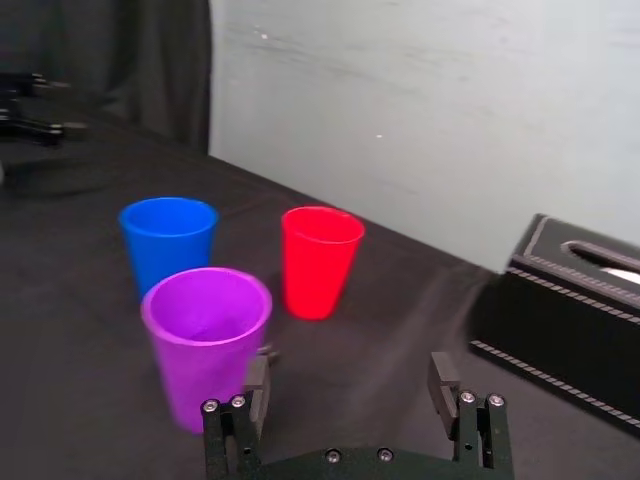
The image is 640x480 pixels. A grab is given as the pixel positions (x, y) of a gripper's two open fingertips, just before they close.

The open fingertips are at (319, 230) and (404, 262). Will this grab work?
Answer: No

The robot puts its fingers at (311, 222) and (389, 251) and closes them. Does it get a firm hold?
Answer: No

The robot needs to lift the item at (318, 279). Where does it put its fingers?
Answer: [[267, 246], [368, 264]]

